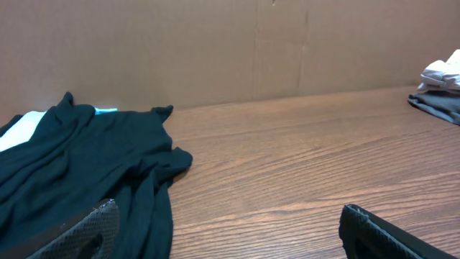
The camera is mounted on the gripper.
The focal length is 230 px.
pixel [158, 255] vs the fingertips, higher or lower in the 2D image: lower
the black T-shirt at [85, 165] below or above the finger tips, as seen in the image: above
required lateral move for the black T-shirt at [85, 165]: left
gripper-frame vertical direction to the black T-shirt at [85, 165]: down
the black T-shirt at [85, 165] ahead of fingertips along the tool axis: 0.24 meters
